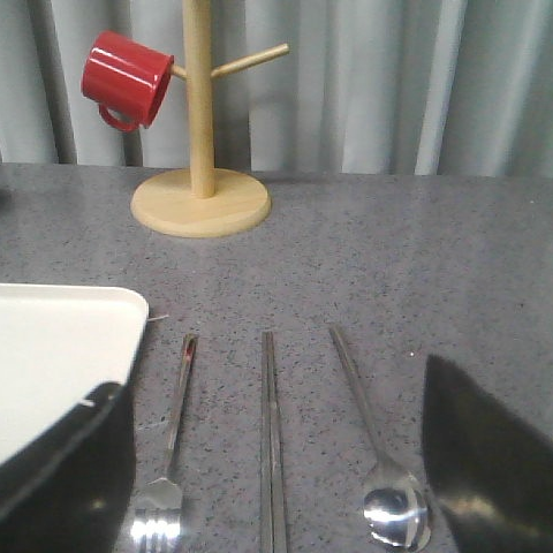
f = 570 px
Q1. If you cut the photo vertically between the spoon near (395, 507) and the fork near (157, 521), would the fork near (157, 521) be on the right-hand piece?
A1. no

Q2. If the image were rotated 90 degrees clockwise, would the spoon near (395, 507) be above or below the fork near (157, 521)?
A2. below

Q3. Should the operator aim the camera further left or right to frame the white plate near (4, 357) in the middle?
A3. left

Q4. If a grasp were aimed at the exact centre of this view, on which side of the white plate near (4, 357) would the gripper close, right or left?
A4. right

